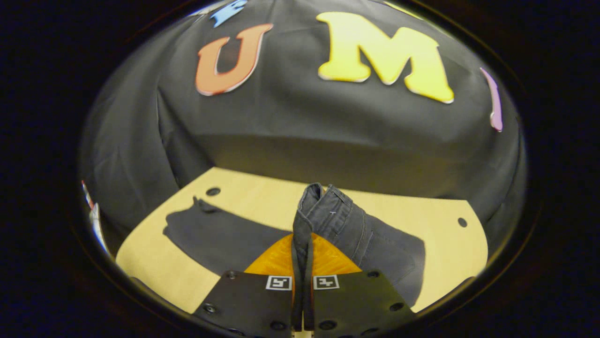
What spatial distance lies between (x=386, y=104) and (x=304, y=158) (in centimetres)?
26.2

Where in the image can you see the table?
[154, 268]

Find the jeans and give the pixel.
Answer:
[337,220]

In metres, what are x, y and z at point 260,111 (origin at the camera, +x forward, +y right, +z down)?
(0.345, -0.104, -0.178)

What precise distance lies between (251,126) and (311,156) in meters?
0.186

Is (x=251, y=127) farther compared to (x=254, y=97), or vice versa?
(x=251, y=127)

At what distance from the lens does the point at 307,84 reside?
0.280 meters

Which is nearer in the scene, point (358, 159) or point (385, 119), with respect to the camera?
point (385, 119)

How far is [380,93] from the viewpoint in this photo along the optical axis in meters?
0.247

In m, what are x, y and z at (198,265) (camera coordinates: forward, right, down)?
(0.181, -0.198, 0.202)

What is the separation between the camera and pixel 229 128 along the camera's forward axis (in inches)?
15.30

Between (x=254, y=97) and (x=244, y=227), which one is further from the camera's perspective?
(x=254, y=97)

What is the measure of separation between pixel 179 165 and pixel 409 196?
34.98 inches

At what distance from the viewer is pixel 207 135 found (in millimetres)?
413

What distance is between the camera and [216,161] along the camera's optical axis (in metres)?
0.495

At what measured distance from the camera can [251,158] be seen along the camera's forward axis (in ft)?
1.481

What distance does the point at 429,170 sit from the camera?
0.311m

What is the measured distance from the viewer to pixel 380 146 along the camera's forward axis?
31.5 cm

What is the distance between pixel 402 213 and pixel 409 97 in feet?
1.123
